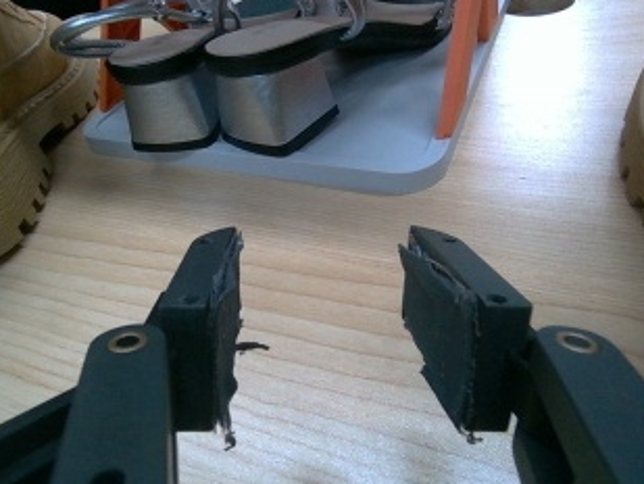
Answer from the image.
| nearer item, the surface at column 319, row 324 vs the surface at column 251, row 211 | surface at column 319, row 324 |
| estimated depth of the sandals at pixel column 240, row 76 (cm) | 20.9 |
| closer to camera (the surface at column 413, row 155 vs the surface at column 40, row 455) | surface at column 40, row 455 |
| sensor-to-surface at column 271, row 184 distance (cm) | 23.6 |
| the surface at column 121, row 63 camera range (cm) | 21.9 |
